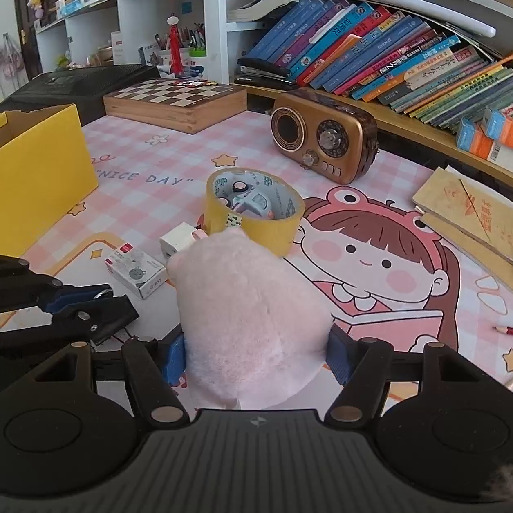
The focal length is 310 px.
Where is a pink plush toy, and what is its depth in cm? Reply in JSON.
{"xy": [255, 323], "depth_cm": 11.1}
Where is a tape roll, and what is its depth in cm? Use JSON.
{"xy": [275, 233], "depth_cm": 24.1}
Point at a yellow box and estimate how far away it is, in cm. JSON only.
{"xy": [21, 170], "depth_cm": 24.2}
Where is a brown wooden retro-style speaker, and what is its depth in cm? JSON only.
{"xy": [330, 135], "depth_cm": 31.7}
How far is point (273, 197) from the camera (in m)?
0.281
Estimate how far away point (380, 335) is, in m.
0.217
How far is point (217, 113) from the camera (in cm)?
48.3
